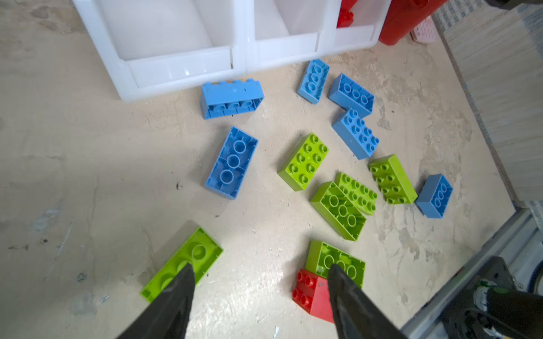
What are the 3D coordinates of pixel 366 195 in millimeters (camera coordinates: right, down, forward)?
(145, 41, 260)

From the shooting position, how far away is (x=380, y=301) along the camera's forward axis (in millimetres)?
242

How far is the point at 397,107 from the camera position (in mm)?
341

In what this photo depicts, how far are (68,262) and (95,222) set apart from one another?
0.03 metres

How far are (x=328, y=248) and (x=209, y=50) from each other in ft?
0.77

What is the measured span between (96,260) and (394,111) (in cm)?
44.2

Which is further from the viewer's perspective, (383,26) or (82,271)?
(383,26)

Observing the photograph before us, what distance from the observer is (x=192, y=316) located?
17.0 cm

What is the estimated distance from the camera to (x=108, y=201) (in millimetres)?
166

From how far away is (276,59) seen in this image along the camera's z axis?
0.22m

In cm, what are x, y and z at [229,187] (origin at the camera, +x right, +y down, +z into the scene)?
(-3.1, 2.2, 19.0)

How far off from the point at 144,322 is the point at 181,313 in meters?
0.02

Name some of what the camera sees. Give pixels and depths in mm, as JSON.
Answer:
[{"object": "upturned green brick", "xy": [200, 255], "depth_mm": 173}]

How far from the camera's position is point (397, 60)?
37.3 centimetres

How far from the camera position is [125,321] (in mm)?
153

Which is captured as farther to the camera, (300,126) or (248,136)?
(300,126)

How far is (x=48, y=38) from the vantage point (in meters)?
0.17

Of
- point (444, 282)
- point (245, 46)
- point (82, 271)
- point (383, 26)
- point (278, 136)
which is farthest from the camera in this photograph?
point (383, 26)
